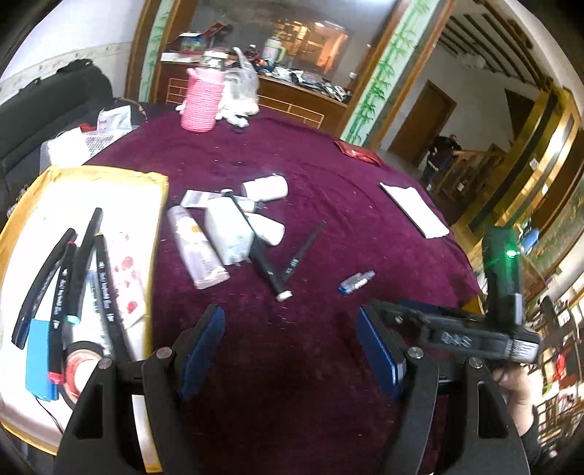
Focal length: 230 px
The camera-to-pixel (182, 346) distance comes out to 76 mm.
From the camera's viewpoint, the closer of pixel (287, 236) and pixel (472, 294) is pixel (287, 236).
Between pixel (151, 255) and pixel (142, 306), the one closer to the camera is pixel (142, 306).
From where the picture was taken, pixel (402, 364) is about 67 mm away.
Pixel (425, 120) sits 3555 mm from the camera.
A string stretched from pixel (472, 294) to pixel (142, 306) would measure 591 mm.
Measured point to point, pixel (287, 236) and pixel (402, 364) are 239 mm apart.
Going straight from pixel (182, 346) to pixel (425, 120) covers 5247 mm.
